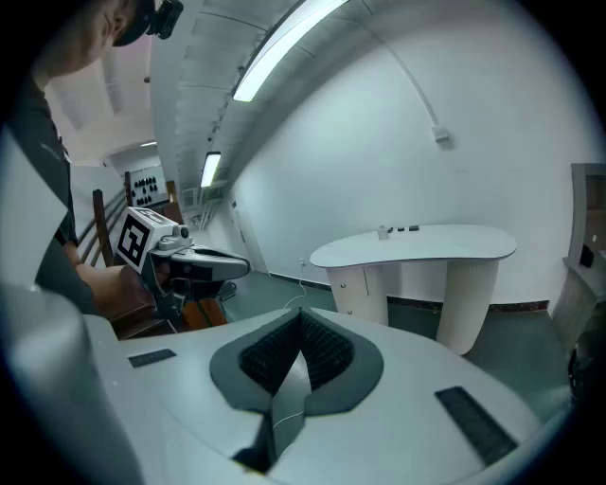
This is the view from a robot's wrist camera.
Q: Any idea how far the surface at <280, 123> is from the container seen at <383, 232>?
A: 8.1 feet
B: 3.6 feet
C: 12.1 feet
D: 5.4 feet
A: D
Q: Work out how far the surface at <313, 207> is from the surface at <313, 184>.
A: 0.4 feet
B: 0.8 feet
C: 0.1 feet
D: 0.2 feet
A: B
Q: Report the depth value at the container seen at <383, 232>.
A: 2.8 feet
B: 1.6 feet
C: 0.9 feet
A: A
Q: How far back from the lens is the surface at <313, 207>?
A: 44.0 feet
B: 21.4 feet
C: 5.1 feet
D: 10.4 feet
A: C
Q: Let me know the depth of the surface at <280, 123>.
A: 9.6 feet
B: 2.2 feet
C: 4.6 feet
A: C
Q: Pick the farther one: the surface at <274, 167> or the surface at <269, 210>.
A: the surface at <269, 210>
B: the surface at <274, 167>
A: A
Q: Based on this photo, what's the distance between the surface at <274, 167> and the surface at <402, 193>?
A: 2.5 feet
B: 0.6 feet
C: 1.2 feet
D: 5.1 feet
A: D
